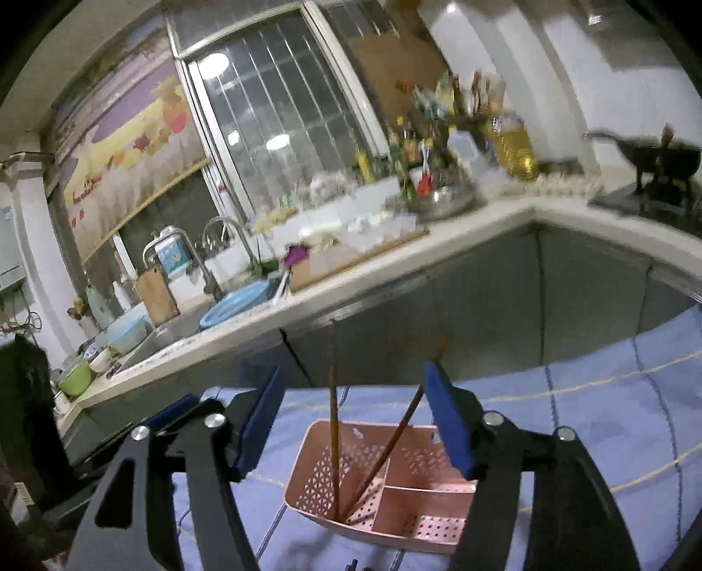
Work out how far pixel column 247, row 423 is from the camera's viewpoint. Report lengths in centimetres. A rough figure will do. 8 cm
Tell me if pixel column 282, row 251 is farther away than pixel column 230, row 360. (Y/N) Y
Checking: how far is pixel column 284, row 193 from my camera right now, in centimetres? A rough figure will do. 121 cm
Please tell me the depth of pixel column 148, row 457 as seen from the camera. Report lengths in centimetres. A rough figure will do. 5 cm
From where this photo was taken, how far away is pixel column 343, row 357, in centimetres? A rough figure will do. 67 cm
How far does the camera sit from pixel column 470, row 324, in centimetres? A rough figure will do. 69 cm
